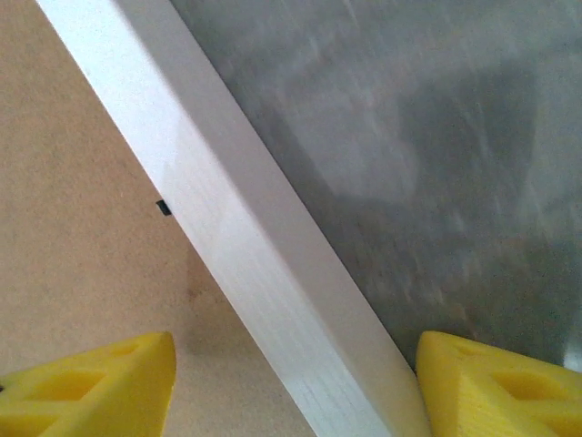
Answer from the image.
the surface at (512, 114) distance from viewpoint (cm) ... 7.4
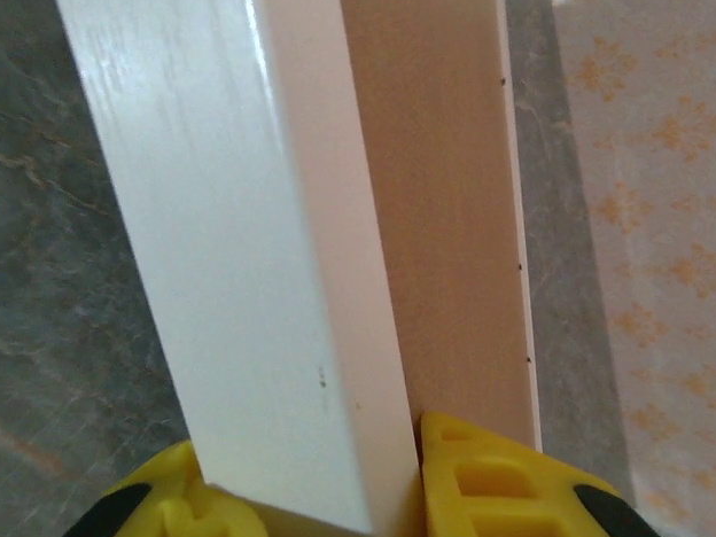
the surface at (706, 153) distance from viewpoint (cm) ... 39.6
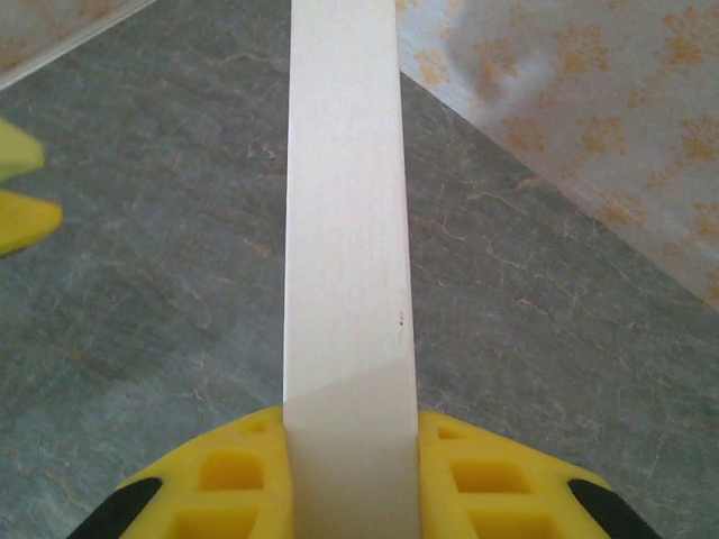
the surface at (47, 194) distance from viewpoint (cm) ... 48.7
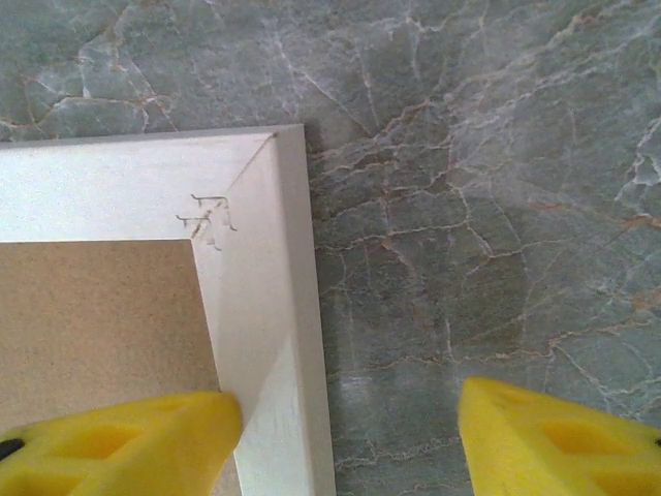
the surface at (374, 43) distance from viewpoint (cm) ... 8.2
